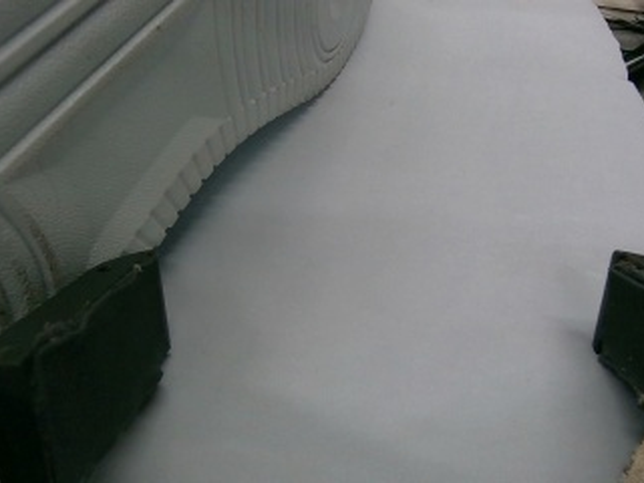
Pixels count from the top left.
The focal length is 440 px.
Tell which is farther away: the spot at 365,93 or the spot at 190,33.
It's the spot at 365,93.
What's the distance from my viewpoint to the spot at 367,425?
Roughly 87 millimetres from the viewpoint.
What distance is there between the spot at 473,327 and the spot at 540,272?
The distance is about 25 millimetres.
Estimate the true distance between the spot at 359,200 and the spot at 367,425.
Just about 62 millimetres.
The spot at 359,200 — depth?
Depth: 125 millimetres.
